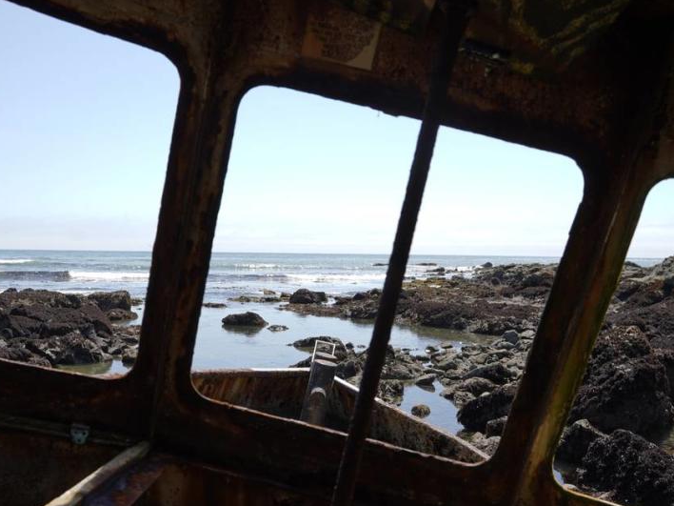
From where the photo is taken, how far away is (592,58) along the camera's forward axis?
2252 millimetres

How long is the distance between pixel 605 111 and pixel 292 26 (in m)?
1.17

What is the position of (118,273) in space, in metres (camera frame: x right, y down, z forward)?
(-12.72, 1.22, 36.53)

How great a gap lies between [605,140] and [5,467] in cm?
259

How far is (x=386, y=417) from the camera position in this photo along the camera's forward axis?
12.7 ft

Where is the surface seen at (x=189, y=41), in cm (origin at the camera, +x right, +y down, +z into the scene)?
(-52, -75, 223)

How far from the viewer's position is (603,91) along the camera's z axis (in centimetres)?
230

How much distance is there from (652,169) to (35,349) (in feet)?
35.1

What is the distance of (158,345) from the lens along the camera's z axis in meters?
2.39

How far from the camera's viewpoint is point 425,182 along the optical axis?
1449 mm

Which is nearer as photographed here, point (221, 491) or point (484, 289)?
point (221, 491)

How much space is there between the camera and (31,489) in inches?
95.9

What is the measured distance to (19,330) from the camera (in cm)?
1228

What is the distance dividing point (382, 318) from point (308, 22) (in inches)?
48.7

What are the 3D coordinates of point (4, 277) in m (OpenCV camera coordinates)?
(-16.41, 1.22, 30.85)

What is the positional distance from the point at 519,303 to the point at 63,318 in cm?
1587

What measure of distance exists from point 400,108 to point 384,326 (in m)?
1.08

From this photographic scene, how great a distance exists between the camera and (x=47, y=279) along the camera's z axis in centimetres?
3123

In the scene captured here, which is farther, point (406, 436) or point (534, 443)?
point (406, 436)

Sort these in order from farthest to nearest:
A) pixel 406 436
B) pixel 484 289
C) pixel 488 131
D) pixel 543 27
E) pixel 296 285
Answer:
pixel 296 285 → pixel 484 289 → pixel 406 436 → pixel 488 131 → pixel 543 27

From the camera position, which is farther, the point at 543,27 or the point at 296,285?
the point at 296,285

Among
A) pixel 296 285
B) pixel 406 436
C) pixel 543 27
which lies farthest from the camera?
pixel 296 285

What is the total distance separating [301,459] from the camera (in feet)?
8.02
